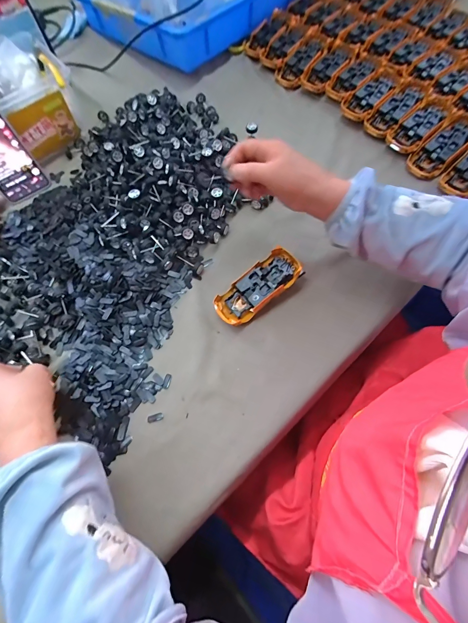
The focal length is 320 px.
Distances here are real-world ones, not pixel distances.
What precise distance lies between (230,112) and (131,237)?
348 mm

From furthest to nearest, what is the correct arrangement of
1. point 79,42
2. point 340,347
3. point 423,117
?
point 79,42 → point 423,117 → point 340,347

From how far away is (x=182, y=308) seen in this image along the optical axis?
1.494 feet

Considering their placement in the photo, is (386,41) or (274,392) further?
(386,41)

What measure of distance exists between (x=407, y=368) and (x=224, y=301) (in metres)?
0.32

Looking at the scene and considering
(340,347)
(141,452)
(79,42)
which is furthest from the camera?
(79,42)

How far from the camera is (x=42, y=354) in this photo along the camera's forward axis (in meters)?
0.43

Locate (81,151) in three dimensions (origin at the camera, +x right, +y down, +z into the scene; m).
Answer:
(-0.273, -0.286, 0.564)

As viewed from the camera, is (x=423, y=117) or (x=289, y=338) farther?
(x=423, y=117)

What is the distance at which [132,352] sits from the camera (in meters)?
0.43

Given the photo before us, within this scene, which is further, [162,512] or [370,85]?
[370,85]

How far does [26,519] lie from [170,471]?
156 mm

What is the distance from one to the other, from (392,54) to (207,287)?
589 millimetres

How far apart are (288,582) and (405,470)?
0.35 m

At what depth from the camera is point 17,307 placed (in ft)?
1.47

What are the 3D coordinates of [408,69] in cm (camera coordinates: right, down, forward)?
(32.4, -44.9, 58.6)

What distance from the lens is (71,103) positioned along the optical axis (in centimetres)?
56.8

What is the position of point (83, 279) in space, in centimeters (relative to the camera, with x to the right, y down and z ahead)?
(-22.2, -4.8, 46.5)

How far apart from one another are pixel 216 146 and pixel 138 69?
0.32m

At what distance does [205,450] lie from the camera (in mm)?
381

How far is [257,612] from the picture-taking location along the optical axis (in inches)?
22.64

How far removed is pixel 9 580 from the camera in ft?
0.74

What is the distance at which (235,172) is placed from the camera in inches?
14.95
